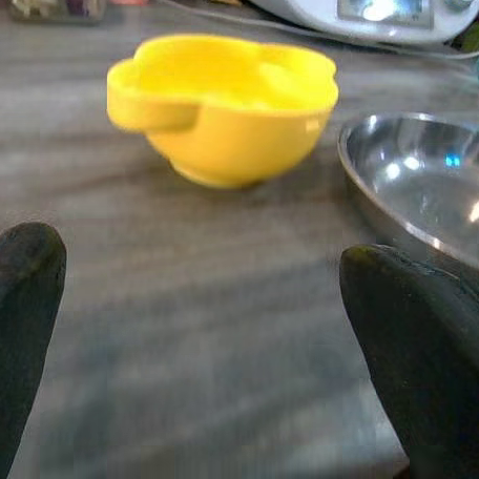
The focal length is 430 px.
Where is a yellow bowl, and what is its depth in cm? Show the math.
Pixel: (196, 103)
Endpoints: (108, 97), (323, 126)
Span in pixels = sqrt((323 - 108)^2 + (126 - 97)^2) = 217 px
Actual span: about 9.9 cm
Depth = focal length * actual span / span in pixels = 430 * 9.9 / 217 = 19.6 cm
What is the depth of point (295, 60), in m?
0.246
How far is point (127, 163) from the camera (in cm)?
22.1
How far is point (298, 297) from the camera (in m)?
0.169
